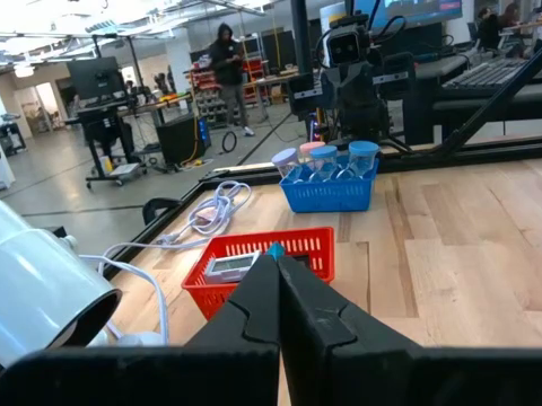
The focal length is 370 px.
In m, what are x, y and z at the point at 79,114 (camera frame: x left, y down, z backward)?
(1.936, -0.896, -3.558)

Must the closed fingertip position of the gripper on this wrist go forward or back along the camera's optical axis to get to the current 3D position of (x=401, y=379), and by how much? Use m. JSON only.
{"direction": "back", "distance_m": 0.069}

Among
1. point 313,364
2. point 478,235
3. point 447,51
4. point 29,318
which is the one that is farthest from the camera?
point 447,51

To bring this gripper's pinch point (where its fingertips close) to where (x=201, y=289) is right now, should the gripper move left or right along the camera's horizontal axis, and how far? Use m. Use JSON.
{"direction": "left", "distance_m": 0.072}

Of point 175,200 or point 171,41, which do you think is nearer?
point 175,200

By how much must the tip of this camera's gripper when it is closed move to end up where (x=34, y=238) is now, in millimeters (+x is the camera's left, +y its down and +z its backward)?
(213, 12, -199)

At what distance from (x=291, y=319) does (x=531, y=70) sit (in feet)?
2.445

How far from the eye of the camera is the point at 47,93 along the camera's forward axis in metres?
5.016

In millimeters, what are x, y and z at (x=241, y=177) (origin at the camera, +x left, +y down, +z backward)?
(70, -58, -831)

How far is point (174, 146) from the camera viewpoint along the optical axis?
432.7cm

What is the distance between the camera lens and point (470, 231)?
18.97 inches

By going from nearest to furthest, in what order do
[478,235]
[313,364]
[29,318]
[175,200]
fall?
[313,364], [29,318], [478,235], [175,200]

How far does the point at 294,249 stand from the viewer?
44.2 cm

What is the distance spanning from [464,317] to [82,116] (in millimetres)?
3979

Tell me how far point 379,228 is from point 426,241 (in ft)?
0.235

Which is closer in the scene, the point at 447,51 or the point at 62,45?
the point at 447,51

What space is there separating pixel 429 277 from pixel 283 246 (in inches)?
6.40

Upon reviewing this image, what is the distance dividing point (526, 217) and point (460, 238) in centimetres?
9.9

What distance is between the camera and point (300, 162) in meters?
0.628

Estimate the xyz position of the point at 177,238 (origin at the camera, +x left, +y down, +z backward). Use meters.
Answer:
(0.159, 0.060, -0.611)

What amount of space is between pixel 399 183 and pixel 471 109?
0.408 meters

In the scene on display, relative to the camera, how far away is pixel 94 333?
0.360 m

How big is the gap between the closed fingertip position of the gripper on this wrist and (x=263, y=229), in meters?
0.487

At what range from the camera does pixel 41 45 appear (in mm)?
4741

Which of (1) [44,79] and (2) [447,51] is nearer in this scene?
(2) [447,51]

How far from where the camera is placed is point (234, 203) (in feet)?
2.393

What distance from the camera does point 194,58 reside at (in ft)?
16.112
